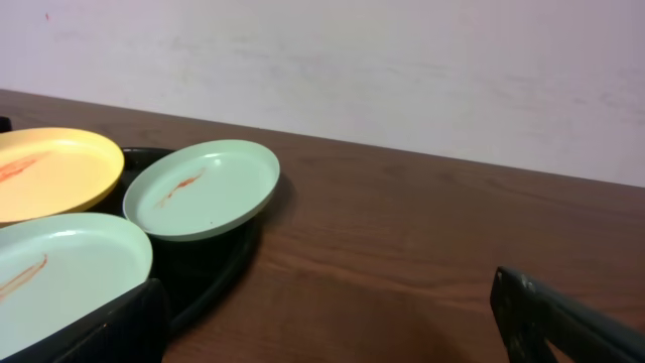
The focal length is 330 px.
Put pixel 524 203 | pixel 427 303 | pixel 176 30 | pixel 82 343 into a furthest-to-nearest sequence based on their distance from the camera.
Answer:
pixel 176 30, pixel 524 203, pixel 427 303, pixel 82 343

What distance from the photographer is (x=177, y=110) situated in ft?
2.174

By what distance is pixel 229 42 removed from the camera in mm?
576

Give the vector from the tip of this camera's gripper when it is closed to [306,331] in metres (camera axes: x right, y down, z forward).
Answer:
(-0.010, 0.091, 0.177)

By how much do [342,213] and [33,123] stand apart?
0.581m

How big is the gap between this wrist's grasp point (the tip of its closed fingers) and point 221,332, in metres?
0.208

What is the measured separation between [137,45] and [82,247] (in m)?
0.448

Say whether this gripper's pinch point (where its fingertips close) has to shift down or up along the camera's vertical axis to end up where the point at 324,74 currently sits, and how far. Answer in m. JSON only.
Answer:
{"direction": "up", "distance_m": 0.219}

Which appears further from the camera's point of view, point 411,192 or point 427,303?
point 411,192

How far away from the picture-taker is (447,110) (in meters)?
0.554

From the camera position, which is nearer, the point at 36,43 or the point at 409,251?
the point at 409,251

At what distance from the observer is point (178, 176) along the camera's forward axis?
1.387 ft

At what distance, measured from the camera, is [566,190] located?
1.703ft

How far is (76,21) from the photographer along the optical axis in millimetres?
619

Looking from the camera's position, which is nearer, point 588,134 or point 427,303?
point 427,303

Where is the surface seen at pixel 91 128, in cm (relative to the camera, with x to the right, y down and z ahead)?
(-40.9, -9.2, 58.0)

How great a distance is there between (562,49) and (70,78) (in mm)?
909

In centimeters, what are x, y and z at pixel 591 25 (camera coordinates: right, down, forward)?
(38.9, -22.1, 46.5)

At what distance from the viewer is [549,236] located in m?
0.408

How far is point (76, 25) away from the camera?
622 millimetres

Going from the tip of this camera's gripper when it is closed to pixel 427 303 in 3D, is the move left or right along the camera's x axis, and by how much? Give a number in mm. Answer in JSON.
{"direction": "right", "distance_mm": 102}

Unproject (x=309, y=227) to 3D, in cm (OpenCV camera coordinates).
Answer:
(-1.1, 5.6, 38.9)

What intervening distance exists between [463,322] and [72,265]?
1.191 feet

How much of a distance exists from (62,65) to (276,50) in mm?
467

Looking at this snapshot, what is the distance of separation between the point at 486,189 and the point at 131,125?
62.4cm

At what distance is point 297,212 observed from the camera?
413 millimetres

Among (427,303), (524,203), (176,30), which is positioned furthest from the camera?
(176,30)
